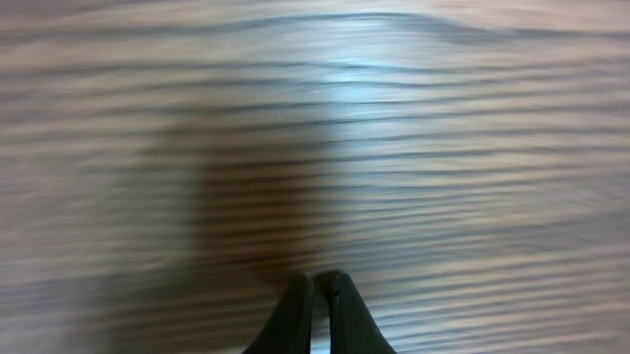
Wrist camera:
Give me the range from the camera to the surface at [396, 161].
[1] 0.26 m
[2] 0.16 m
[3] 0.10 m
[3]

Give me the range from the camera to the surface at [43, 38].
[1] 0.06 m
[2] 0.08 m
[2]

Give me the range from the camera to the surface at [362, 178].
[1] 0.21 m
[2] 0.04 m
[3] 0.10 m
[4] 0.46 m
[3]

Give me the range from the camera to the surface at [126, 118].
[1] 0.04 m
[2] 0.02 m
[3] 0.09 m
[3]

